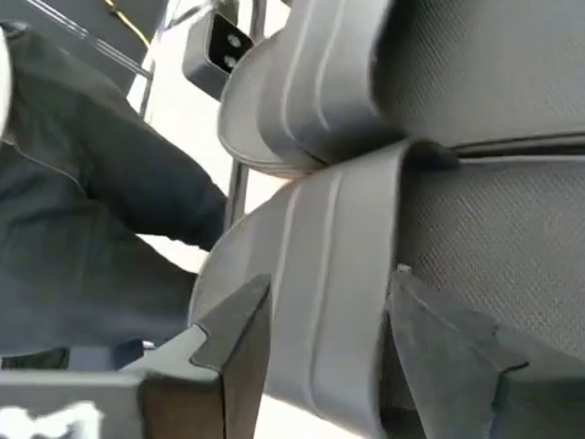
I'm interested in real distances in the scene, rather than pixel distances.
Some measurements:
> How much is the distance from point 319,223 to point 462,366?
92 mm
> Depth reading at point 457,288?
139 mm
> Point 319,223 is less than 400 mm from camera, true? Reply YES or NO.
YES
> How much distance separates the camera from point 133,57?
2104 mm
> farther from camera: point 371,127 or point 462,366?
point 371,127
> dist point 371,127 to point 133,57?
2299 mm
> At what distance from the camera does point 579,196 appear?
129 mm
